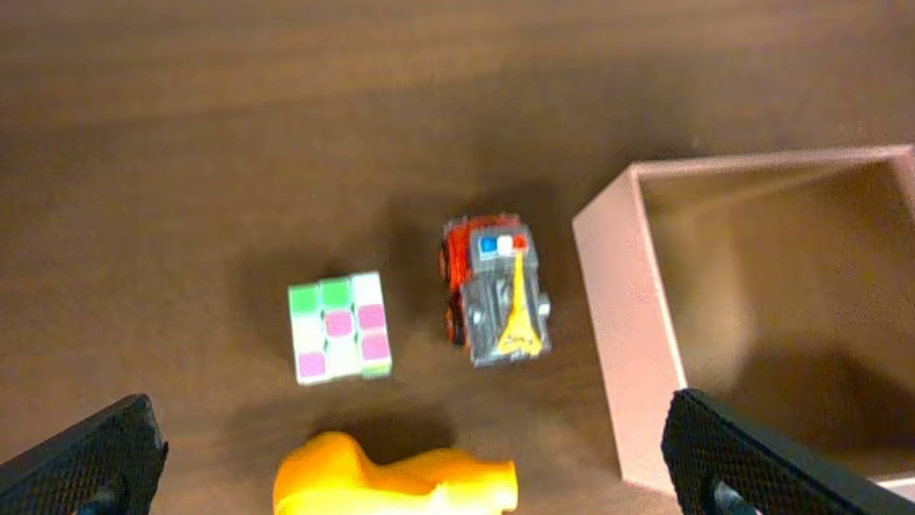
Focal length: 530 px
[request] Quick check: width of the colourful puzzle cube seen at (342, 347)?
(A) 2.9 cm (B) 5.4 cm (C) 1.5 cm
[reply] (B)
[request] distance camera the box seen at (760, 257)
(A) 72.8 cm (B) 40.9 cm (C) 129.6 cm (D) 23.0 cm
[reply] (B)
